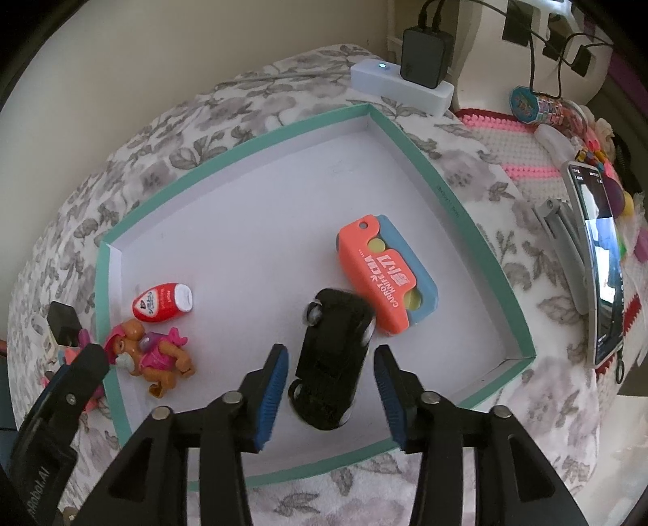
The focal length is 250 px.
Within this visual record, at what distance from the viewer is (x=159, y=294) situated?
14.8 centimetres

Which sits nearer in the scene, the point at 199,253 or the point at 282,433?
the point at 282,433

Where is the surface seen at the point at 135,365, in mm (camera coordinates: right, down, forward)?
(-137, 57, 130)

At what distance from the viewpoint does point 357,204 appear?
0.17 m

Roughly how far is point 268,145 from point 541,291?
9.83 inches

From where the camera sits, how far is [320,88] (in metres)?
0.23

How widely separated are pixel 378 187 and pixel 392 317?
0.343 feet

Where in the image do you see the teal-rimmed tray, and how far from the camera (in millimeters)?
[442,189], 146 millimeters

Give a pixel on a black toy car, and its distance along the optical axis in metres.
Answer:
(330, 360), 0.116 metres

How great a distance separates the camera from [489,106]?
0.20m

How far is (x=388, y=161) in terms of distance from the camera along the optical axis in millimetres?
184

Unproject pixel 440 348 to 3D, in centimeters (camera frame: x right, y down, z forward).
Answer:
(6.9, 3.9, 13.9)

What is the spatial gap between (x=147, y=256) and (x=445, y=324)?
0.824 ft

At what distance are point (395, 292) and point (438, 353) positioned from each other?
0.05 m

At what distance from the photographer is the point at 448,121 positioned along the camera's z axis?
19.8 centimetres

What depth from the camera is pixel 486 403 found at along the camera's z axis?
0.414 ft

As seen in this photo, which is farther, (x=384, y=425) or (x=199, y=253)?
(x=199, y=253)

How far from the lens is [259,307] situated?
0.16 m
